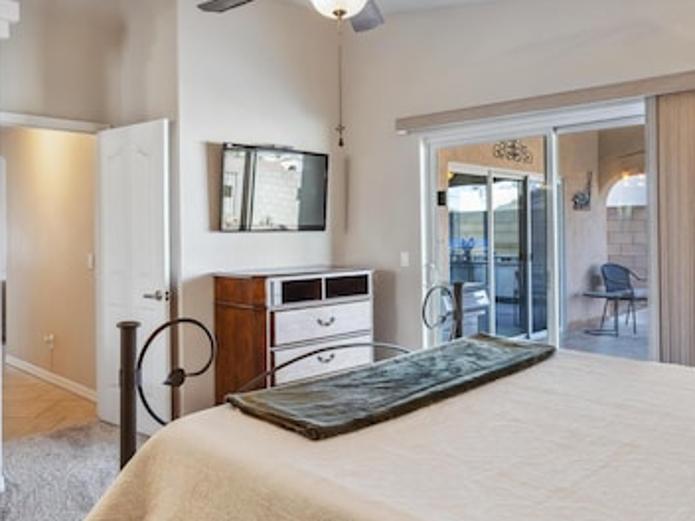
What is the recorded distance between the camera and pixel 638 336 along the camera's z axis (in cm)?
510

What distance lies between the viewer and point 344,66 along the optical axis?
4.97 m

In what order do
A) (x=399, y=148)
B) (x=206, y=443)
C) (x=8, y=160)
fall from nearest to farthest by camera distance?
(x=206, y=443) → (x=399, y=148) → (x=8, y=160)

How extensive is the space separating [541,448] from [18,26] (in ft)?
12.9

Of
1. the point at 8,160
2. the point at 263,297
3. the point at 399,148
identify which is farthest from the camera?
the point at 8,160

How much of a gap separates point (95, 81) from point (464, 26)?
2638 mm

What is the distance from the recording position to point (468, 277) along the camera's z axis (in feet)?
15.8

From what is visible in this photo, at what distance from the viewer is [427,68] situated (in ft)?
14.7

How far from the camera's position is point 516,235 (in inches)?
185

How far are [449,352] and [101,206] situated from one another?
9.15ft

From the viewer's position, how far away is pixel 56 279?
202 inches

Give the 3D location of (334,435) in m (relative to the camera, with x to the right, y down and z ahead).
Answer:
(-0.04, 0.49, 1.76)

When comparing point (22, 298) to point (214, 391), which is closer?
point (214, 391)

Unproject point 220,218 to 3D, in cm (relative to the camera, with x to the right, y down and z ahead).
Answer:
(-88, -30, 416)

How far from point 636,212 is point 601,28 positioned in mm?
1458

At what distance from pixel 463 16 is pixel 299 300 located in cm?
228

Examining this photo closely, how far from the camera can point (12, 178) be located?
18.3 ft

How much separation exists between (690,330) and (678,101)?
1.26m

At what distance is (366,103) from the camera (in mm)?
4866

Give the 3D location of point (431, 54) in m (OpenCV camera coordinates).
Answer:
(0.60, -1.51, 4.47)

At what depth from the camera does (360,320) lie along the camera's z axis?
4.45 metres

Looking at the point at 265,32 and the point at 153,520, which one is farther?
the point at 265,32

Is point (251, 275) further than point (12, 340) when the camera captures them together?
No
